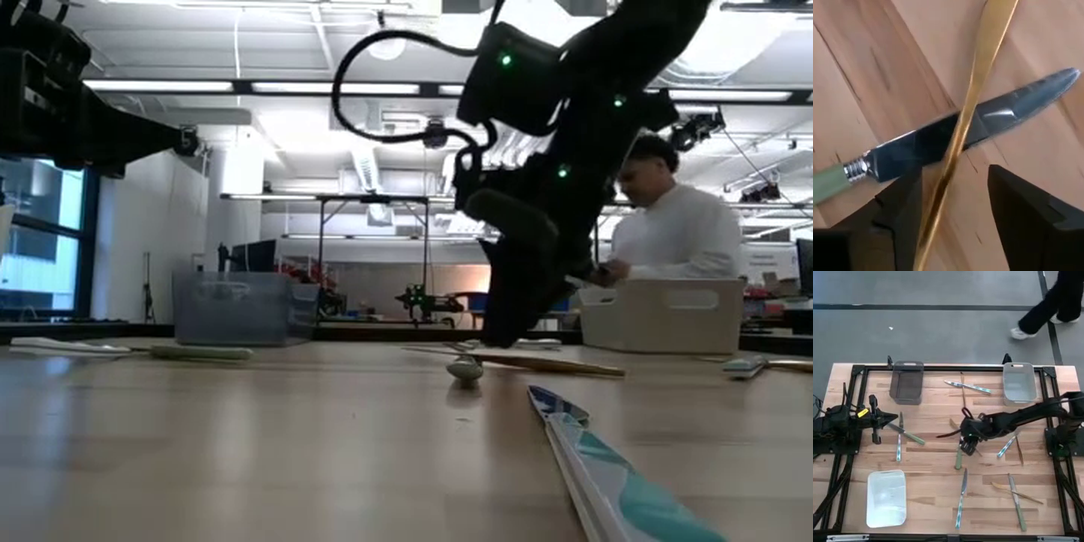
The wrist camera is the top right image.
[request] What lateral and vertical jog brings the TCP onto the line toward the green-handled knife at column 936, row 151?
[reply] 9 millimeters left, then 3 millimeters up.
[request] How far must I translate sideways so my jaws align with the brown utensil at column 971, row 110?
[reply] 9 millimeters right.
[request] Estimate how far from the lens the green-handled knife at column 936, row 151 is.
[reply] 126 millimeters.
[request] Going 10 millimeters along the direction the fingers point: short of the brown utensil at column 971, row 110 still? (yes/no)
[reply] Yes.
